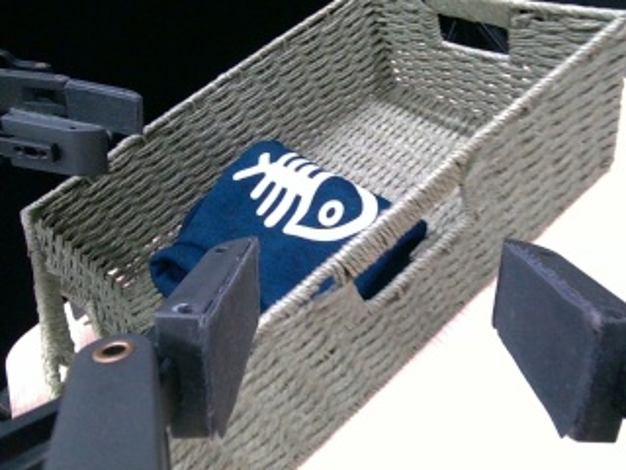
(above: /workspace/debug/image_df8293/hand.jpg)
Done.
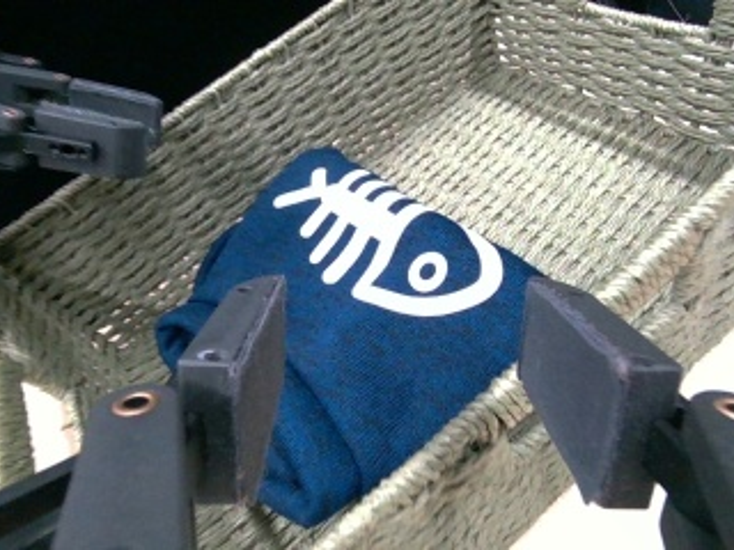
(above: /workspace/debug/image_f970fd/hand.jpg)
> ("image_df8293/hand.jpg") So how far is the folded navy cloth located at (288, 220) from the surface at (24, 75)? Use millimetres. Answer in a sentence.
In the real scene, the folded navy cloth located at (288, 220) and the surface at (24, 75) are separated by 185 mm, point to point.
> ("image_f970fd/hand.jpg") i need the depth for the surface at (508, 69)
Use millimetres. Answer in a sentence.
In camera coordinates, the surface at (508, 69) has a depth of 407 mm.
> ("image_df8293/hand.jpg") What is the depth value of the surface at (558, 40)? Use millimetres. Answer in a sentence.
The estimated depth of the surface at (558, 40) from the camera is 289 mm.
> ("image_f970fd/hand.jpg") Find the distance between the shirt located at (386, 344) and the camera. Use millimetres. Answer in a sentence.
The picture puts the shirt located at (386, 344) at a depth of 231 mm.
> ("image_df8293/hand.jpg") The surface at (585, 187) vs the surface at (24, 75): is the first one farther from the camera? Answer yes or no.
Yes.
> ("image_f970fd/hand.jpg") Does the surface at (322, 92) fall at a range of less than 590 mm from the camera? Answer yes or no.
Yes.
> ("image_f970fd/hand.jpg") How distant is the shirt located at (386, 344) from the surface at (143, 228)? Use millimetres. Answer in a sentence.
The vector from the surface at (143, 228) to the shirt located at (386, 344) has a length of 187 mm.
